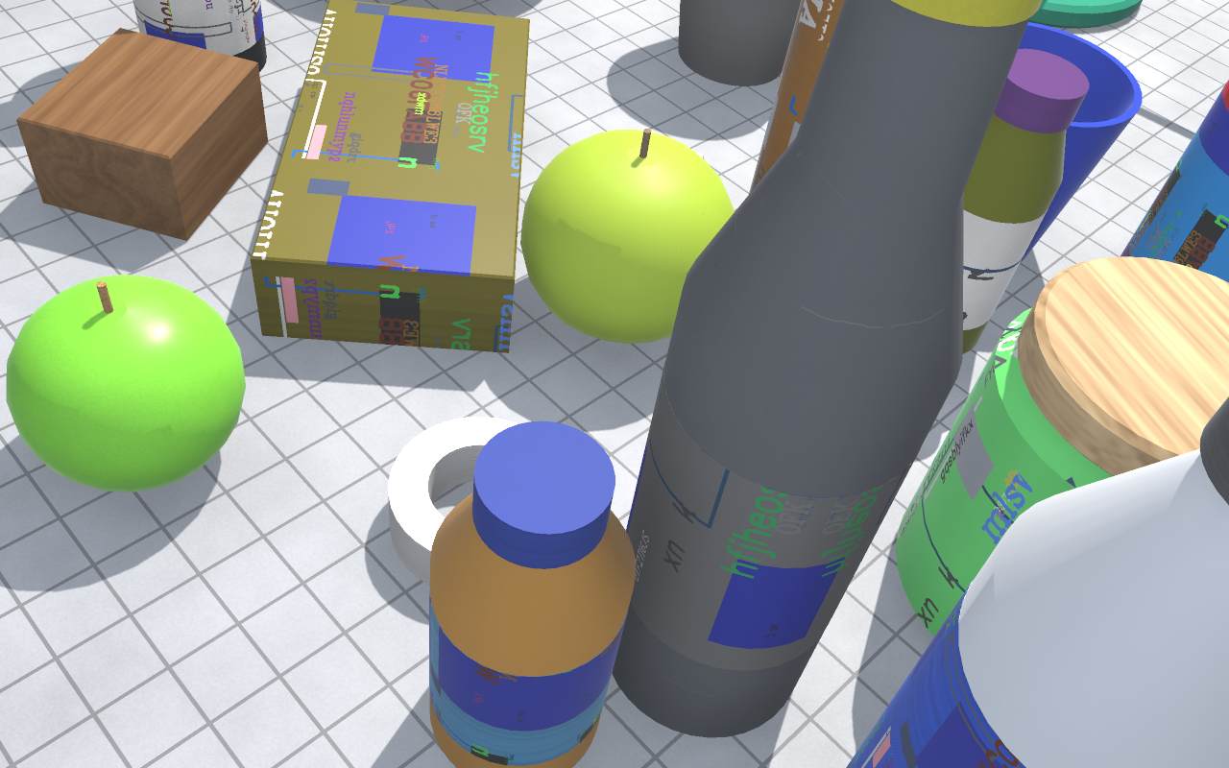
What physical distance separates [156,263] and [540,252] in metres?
0.150

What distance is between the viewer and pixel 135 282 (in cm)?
32.2

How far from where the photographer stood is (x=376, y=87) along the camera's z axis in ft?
1.441

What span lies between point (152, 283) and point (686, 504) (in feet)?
0.595

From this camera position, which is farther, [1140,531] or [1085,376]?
[1085,376]

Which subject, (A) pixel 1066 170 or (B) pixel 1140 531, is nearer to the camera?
(B) pixel 1140 531

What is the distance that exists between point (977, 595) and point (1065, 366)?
0.285ft

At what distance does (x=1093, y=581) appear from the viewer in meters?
0.183

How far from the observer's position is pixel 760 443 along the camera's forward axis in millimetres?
220

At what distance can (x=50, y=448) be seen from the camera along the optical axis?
0.308 meters

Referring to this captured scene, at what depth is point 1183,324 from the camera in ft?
0.941

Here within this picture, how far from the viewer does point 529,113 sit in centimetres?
50.6

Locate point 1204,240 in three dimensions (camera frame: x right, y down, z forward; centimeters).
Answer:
(21.4, -5.2, 39.8)

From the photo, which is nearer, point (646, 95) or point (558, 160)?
point (558, 160)

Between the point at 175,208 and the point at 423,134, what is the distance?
9.6cm

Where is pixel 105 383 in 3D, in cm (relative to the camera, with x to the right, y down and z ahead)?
(-14.0, 0.0, 30.1)

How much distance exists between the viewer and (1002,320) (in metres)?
0.450
